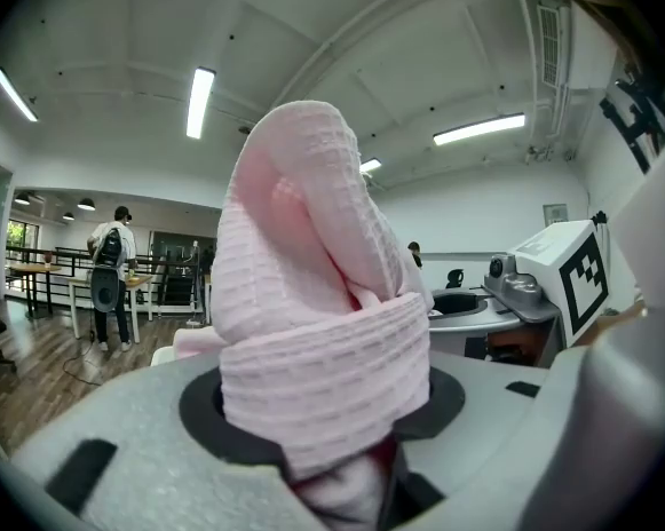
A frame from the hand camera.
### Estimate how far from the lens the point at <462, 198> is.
~277.1 centimeters

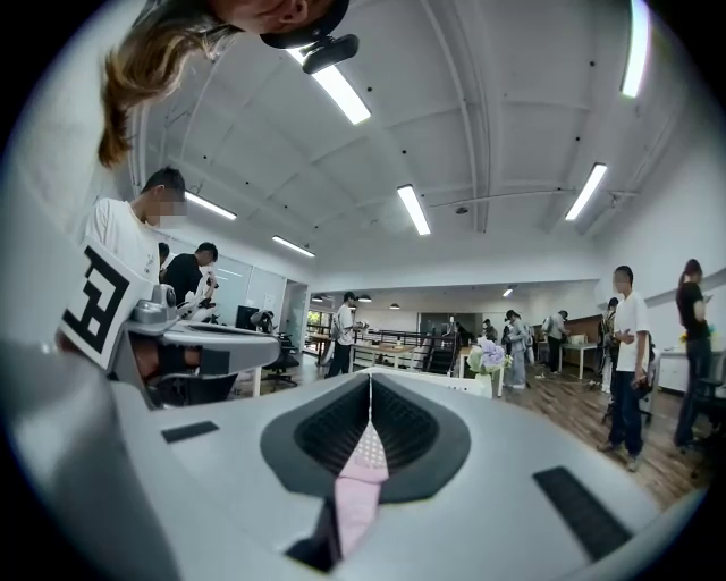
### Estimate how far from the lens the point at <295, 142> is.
~217.7 centimeters

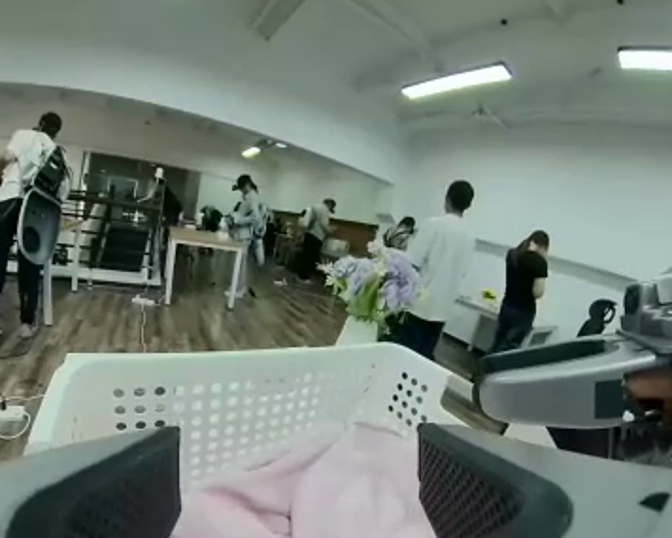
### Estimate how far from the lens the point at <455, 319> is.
~401.3 centimeters

